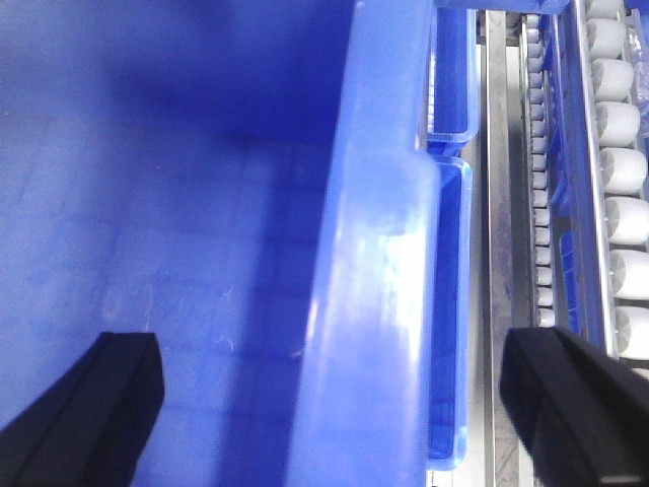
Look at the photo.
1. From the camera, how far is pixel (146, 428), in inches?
4.3 in
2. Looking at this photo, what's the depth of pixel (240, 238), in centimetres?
27.9 cm
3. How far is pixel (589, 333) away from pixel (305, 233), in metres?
0.174 m
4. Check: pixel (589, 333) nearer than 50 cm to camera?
yes
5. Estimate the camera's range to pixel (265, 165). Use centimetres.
29.6 cm
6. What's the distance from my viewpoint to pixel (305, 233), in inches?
11.0 in
